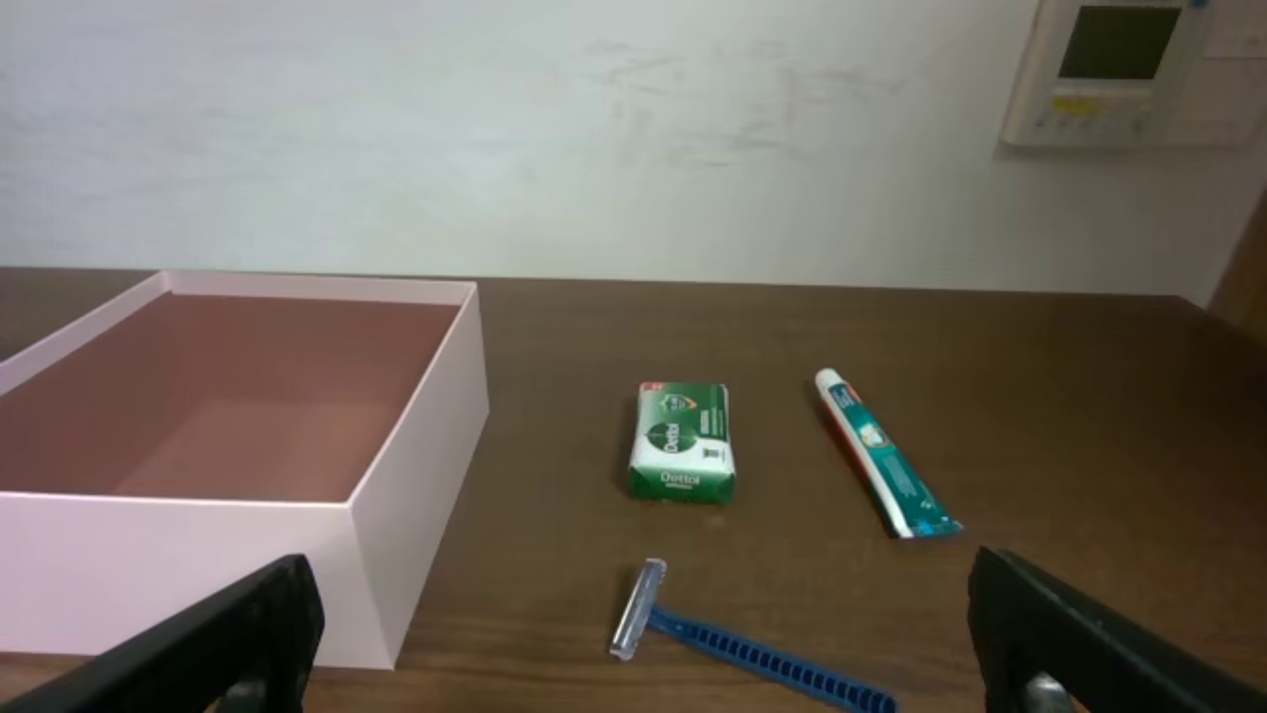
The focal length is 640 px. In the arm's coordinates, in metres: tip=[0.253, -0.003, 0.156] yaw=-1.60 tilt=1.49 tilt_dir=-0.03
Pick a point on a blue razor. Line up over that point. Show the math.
Blue razor: pixel (727, 646)
Where the gripper would land: below the image
Offset right in the image ~ 0.046 m
Offset up in the image ~ 0.111 m
Image right, in the arm's axes = (cos(yaw), sin(yaw)) = (cos(-1.60), sin(-1.60)) = (-0.029, -1.000)
Image up, in the arm's axes = (-sin(yaw), cos(yaw)) = (1.000, -0.029)
Move = offset right * image right + offset up * image up = 0.046 * (-0.029, -1.000) + 0.111 * (1.000, -0.029) = (0.110, -0.049) m
Goal = tip + move = (0.253, -0.003) + (0.110, -0.049) = (0.363, -0.052) m
Distance to move = sqrt(0.110**2 + (-0.049)**2) = 0.120 m
Lined up to begin with (within 0.02 m)? 0.120 >= 0.02, so no
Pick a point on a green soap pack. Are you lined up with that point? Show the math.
Green soap pack: pixel (683, 458)
Where the gripper would land: below the image
Offset right in the image ~ 0.032 m
Offset up in the image ~ 0.210 m
Image right, in the arm's axes = (cos(yaw), sin(yaw)) = (cos(-1.60), sin(-1.60)) = (-0.029, -1.000)
Image up, in the arm's axes = (-sin(yaw), cos(yaw)) = (1.000, -0.029)
Move = offset right * image right + offset up * image up = 0.032 * (-0.029, -1.000) + 0.210 * (1.000, -0.029) = (0.209, -0.038) m
Goal = tip + move = (0.253, -0.003) + (0.209, -0.038) = (0.462, -0.041) m
Distance to move = sqrt(0.209**2 + (-0.038)**2) = 0.212 m
Lined up (within 0.02 m)? 0.212 >= 0.02, so no
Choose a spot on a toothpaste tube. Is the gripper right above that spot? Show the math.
Toothpaste tube: pixel (917, 515)
Where the gripper would land: below the image
Offset right in the image ~ 0.155 m
Offset up in the image ~ 0.188 m
Image right, in the arm's axes = (cos(yaw), sin(yaw)) = (cos(-1.60), sin(-1.60)) = (-0.029, -1.000)
Image up, in the arm's axes = (-sin(yaw), cos(yaw)) = (1.000, -0.029)
Move = offset right * image right + offset up * image up = 0.155 * (-0.029, -1.000) + 0.188 * (1.000, -0.029) = (0.184, -0.160) m
Goal = tip + move = (0.253, -0.003) + (0.184, -0.160) = (0.437, -0.163) m
Distance to move = sqrt(0.184**2 + (-0.160)**2) = 0.244 m
Lined up (within 0.02 m)? 0.244 >= 0.02, so no
